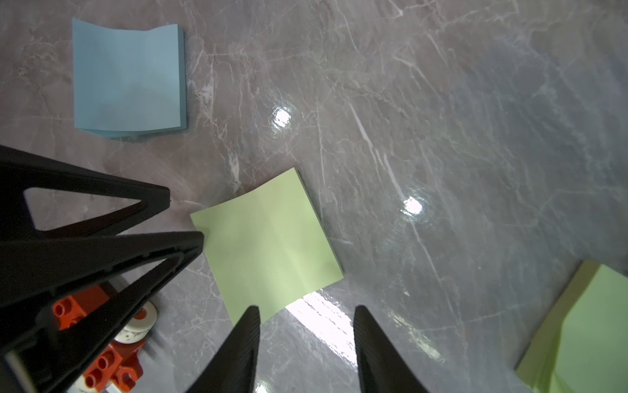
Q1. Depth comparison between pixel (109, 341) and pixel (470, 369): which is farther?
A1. Pixel (470, 369).

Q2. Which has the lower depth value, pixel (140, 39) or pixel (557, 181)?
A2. Pixel (557, 181).

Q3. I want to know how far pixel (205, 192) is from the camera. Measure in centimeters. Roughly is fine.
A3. 17 centimetres.

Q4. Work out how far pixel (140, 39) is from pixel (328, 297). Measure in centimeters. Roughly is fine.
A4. 24 centimetres.

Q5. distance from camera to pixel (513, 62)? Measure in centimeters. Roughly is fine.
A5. 14 centimetres.

